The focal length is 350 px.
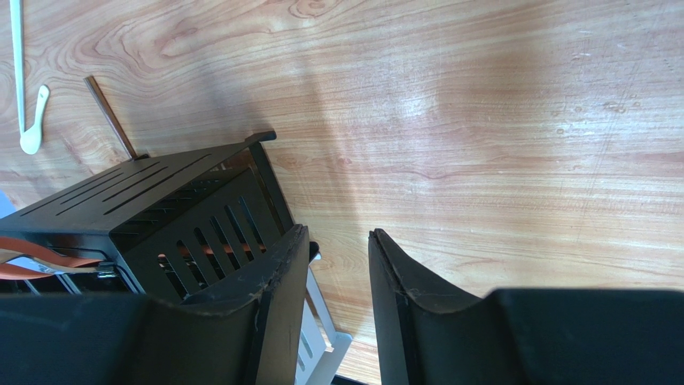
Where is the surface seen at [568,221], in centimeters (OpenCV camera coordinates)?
(12.8, 1.7, 18.9)

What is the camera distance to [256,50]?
22.6 cm

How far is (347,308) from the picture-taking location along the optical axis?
31.8cm

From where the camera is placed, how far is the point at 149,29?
0.259 meters

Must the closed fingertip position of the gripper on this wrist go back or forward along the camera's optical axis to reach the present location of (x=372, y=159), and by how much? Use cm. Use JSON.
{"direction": "forward", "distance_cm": 7.8}

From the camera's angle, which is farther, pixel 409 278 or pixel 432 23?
pixel 432 23

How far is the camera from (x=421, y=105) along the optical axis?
0.640 ft

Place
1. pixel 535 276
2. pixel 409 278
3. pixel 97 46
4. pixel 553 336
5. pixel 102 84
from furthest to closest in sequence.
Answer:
pixel 102 84
pixel 97 46
pixel 535 276
pixel 409 278
pixel 553 336

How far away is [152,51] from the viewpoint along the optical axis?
10.63 inches

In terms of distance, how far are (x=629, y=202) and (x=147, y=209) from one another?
0.247 m

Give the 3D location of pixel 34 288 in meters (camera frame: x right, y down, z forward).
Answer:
(-0.240, 0.077, 0.270)

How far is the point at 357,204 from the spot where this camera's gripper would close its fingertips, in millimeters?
104

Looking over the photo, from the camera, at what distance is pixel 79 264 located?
0.187 m

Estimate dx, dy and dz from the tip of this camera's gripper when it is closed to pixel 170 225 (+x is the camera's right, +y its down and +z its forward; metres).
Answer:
(-0.092, 0.002, 0.040)

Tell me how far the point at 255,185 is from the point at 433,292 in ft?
0.637

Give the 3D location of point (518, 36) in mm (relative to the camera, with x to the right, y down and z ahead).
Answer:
(84, -72, 158)

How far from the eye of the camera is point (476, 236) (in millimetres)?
220

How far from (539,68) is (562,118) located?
2.7cm

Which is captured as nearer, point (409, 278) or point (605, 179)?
point (409, 278)

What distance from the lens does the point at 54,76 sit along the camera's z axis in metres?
0.348

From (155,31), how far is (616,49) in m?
0.286

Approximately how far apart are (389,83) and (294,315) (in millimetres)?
144

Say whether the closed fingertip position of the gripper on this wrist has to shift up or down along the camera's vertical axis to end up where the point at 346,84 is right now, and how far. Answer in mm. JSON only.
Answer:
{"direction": "up", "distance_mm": 82}

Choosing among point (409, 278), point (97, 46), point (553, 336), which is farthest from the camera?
point (97, 46)

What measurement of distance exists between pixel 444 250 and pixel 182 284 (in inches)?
6.61

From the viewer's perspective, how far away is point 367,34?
189 mm

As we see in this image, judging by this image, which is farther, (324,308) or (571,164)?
(324,308)
